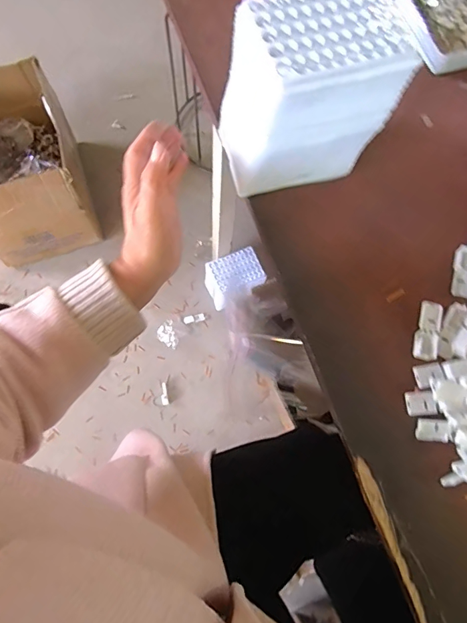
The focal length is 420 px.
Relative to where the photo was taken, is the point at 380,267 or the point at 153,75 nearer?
the point at 380,267

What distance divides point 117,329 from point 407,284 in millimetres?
297

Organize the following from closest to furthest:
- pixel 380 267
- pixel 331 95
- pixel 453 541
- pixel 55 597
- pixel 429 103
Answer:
pixel 55 597
pixel 331 95
pixel 453 541
pixel 380 267
pixel 429 103

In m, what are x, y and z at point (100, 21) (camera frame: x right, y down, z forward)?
(-0.580, -1.264, 1.818)

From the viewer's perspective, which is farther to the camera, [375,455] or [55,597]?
[375,455]

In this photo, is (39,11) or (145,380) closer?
(145,380)

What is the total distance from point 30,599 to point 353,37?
420 mm

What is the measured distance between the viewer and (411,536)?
0.386 meters

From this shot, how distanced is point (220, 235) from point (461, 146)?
1.917 ft

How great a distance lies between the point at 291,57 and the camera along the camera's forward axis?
1.057ft

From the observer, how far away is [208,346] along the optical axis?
1.134m

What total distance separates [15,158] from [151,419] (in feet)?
2.685

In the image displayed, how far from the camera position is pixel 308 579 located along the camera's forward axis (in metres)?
0.977

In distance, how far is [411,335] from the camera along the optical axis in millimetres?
427

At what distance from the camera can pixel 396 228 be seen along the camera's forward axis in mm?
464

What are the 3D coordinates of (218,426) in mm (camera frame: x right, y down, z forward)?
(-39, 289, 1074)

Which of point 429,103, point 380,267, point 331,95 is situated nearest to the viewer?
point 331,95

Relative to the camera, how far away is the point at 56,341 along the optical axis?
370 millimetres

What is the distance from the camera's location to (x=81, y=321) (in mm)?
377

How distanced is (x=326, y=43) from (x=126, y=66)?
128.8cm

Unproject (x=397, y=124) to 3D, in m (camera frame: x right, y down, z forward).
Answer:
(0.194, -0.222, 0.498)

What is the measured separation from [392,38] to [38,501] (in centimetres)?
41.2

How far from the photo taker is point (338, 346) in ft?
1.494
